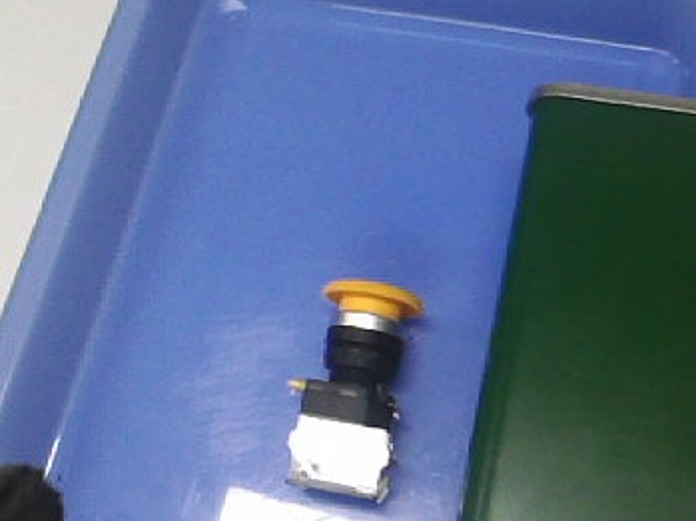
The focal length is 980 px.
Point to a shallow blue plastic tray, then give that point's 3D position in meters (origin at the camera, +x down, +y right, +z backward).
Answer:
[166,160], at (-0.042, -0.077, -0.423)

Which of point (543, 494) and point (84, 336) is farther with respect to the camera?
point (84, 336)

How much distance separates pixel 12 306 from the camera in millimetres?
380

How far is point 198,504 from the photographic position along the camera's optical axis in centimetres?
36.7

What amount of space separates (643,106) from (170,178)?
195 millimetres

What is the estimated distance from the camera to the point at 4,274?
42.1 cm

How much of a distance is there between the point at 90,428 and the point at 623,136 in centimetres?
22.6

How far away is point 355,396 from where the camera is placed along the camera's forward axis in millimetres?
347

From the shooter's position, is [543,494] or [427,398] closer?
[543,494]

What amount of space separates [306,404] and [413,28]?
17.5cm

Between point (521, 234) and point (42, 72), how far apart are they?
248 millimetres

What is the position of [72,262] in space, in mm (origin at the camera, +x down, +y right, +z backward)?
(1, -108, -392)

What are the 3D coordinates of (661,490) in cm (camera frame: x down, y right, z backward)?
(6.7, 9.1, -28.2)

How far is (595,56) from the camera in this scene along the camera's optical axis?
1.353 ft

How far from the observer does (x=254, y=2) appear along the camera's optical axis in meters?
0.449

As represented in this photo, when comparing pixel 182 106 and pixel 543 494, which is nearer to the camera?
pixel 543 494

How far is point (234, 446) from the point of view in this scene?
0.373 m

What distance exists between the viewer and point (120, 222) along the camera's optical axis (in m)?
0.412
